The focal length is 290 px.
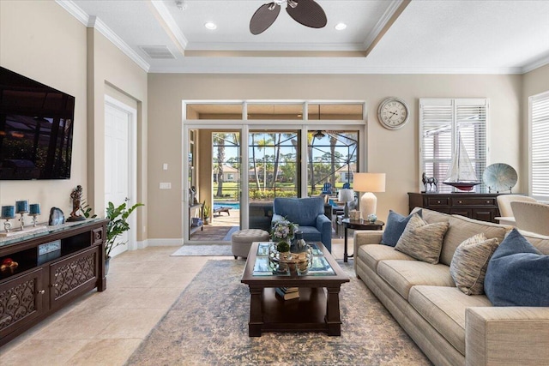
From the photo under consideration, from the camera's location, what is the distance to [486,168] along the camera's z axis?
5078 millimetres

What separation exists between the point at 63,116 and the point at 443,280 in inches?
153

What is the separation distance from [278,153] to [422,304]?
12.7ft

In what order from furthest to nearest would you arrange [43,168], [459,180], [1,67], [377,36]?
1. [459,180]
2. [377,36]
3. [43,168]
4. [1,67]

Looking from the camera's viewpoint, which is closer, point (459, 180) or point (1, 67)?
point (1, 67)

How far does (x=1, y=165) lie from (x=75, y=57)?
166 centimetres

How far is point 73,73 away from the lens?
11.1ft

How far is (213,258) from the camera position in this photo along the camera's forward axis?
14.6ft

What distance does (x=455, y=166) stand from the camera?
5105 millimetres

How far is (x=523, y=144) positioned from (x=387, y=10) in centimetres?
367

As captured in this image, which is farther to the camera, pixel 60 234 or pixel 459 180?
pixel 459 180

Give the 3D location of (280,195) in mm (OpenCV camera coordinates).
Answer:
(121, 242, 5477)

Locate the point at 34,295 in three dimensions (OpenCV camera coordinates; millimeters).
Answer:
(-1895, 888, 2307)

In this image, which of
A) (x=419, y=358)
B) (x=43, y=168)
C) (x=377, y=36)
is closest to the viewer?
(x=419, y=358)

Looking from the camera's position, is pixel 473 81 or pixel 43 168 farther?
pixel 473 81

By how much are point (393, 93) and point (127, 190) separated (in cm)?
493

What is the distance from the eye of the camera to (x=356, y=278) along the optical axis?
11.6ft

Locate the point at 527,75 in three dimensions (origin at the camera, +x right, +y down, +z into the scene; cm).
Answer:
(445, -188, 512)

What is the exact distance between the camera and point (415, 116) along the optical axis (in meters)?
5.25

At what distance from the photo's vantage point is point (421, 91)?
17.2ft

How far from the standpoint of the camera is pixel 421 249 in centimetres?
273

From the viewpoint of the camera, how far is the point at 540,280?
4.98 ft

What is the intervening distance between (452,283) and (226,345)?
1753mm
